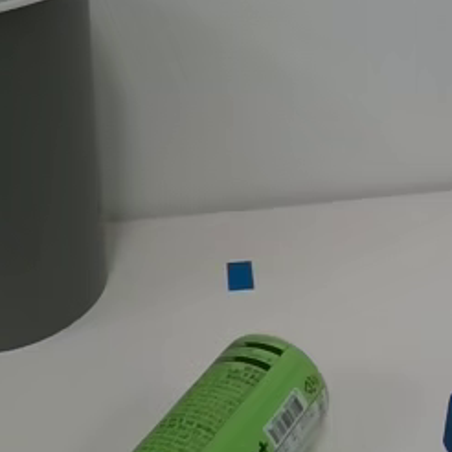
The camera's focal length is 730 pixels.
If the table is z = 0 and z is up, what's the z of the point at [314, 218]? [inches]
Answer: 0.0 in
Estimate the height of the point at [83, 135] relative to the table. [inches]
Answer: 5.1 in
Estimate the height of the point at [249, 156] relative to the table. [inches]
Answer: 1.8 in
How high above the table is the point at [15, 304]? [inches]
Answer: 1.4 in
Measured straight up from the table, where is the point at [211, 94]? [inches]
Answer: 4.2 in
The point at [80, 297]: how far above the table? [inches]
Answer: 0.6 in
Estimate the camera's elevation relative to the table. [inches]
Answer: 12.0 in
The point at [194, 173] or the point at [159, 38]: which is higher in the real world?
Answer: the point at [159, 38]
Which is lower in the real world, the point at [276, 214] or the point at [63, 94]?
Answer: the point at [276, 214]
